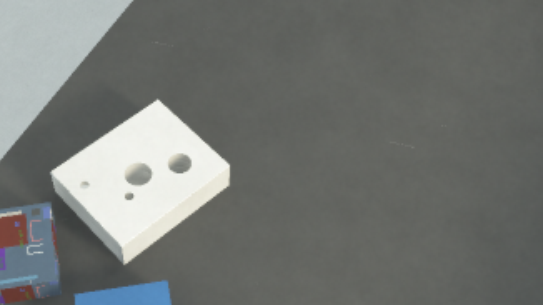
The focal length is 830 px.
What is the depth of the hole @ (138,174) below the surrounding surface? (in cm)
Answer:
2.7 cm
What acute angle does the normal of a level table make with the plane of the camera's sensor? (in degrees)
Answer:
55°
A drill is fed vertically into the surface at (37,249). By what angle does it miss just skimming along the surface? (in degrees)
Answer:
90°
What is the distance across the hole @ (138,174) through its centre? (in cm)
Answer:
2.9 cm
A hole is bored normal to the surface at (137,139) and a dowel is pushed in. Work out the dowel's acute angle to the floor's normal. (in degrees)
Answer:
0°
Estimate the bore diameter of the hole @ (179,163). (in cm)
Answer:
2.5 cm
